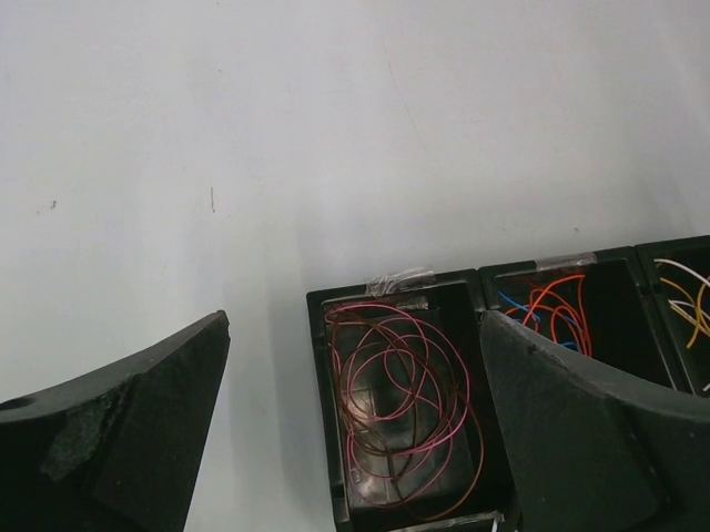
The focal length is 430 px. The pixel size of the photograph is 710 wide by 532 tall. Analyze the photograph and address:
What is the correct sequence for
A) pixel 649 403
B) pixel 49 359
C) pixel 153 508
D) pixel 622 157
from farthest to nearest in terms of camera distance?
1. pixel 622 157
2. pixel 49 359
3. pixel 153 508
4. pixel 649 403

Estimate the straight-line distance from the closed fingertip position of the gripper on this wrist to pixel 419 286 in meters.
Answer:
0.151

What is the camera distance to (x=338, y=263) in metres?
0.379

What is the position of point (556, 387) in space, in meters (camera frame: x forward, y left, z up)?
(0.093, -0.043, -0.026)

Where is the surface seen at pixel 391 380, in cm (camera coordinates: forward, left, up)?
(34.8, -2.6, -8.9)

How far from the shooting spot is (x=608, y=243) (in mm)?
401

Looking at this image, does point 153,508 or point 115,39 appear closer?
point 153,508

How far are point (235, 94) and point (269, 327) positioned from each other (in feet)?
0.767

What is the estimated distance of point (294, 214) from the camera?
39.0cm

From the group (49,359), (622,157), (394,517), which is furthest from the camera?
(622,157)

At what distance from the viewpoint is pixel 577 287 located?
1.200 ft

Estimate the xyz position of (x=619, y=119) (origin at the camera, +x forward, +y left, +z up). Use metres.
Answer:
(0.442, -0.269, 0.155)

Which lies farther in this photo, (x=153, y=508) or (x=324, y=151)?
(x=324, y=151)

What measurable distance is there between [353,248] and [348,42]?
229 millimetres

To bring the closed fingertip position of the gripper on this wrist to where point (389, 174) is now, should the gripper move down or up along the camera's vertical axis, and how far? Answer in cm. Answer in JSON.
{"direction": "up", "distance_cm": 10.7}

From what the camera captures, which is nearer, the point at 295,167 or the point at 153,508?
the point at 153,508

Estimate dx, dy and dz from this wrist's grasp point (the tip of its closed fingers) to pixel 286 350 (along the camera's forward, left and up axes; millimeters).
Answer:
(206, 57, -49)

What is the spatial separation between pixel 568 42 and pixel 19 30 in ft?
1.870

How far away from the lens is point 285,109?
0.422 meters

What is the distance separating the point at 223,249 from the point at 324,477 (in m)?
0.204

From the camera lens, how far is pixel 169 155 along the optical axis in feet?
1.312

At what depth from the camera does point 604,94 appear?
0.450 metres

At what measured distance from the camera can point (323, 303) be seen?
28.9cm

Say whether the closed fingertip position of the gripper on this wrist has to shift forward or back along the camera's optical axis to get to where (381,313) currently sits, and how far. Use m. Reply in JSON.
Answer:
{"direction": "forward", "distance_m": 0.202}

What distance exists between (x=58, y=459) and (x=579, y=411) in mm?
90

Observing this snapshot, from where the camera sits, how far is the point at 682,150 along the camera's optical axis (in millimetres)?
436
